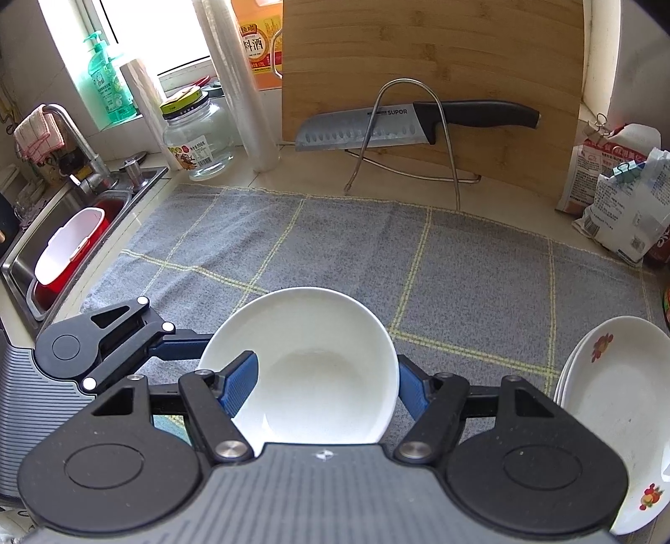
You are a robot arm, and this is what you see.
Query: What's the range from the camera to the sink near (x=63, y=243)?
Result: 20.8 in
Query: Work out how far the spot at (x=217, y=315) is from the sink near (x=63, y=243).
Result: 21.9 in
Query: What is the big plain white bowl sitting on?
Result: It's sitting on the grey cloth with yellow lines.
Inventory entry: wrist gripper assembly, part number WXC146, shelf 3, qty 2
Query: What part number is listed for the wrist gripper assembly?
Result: The part number is WXC146.
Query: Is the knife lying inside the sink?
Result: No, it's held in a wire stand in front of the wooden board.
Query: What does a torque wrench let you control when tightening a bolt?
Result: It lets you control how much torque is applied to the bolt.
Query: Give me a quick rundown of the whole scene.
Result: It's a kitchen counter by a window, with a black and grey gripper around a white bowl on a grey cloth. A knife in a wire stand and a wooden board are at the back, with a metal sink on the left. Floral-patterned white dishes are on the right, with some packets behind them.
